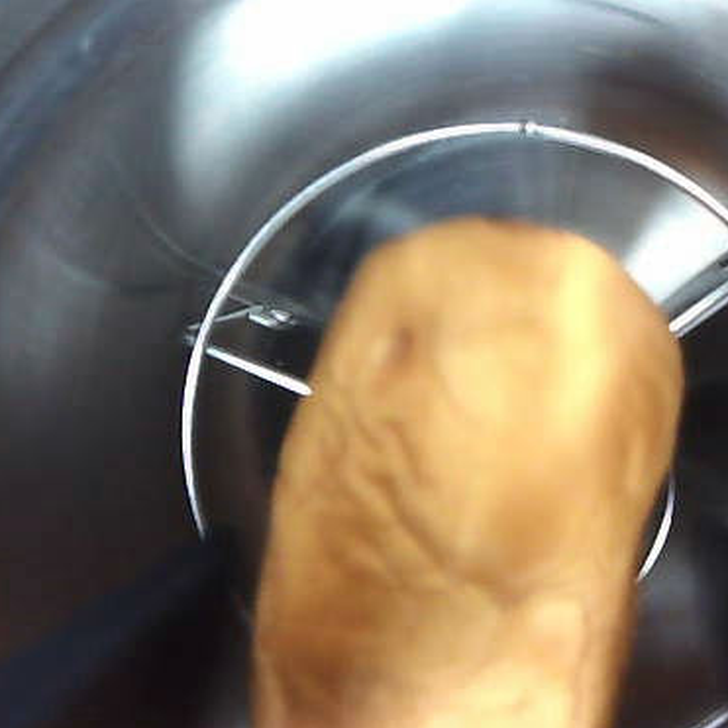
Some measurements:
Question: Which way should you move, and how far in each direction, so you point directly at the potato? Use a full sentence.
Answer: Pointing the fingers straight at the potato calls for a shift of 0.0 inches right and 1.0 inches up.

